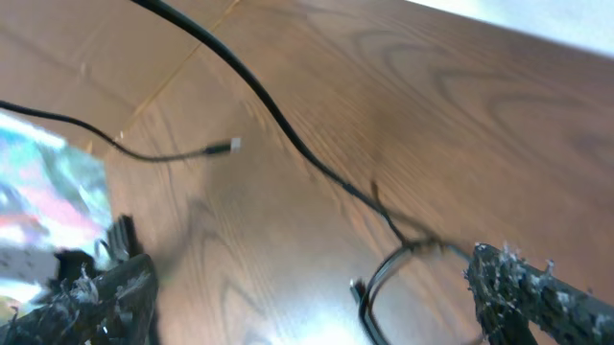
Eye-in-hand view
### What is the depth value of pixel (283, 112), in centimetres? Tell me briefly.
The z-distance from the camera to pixel (283, 112) is 61.4 centimetres.

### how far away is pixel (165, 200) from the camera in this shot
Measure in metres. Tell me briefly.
In this image, the depth of pixel (165, 200) is roughly 0.702 metres.

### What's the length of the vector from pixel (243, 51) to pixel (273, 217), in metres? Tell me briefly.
A straight line from pixel (243, 51) to pixel (273, 217) would be 0.488 metres long.

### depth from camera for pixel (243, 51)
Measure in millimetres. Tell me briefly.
In camera coordinates, pixel (243, 51) has a depth of 797 millimetres.

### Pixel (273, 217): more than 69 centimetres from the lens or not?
Nope.

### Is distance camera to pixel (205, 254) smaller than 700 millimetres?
Yep.

